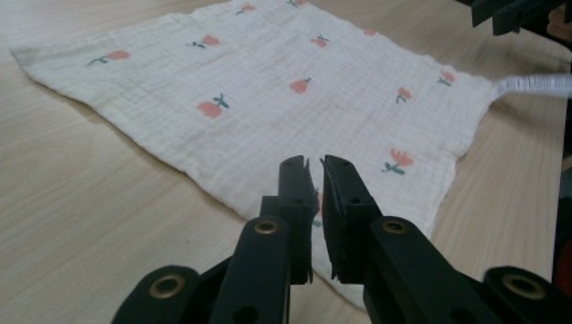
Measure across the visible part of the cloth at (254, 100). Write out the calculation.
Physical size ~ 29.4 cm
Edge pixels: (101, 34), (449, 185)
Size in pixels = sqrt((449 - 101)**2 + (185 - 34)**2) = 379 px
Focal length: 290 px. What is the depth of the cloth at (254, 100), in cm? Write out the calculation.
Distance = focal length * physical size / size in pixels = 290 * 29.4 / 379 = 22.5 cm
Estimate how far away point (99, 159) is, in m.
0.164
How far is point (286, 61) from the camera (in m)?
0.264
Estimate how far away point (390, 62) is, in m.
0.298
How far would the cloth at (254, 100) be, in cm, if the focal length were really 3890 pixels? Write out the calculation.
Distance = focal length * physical size / size in pixels = 3890 * 29.4 / 379 = 301.8 cm
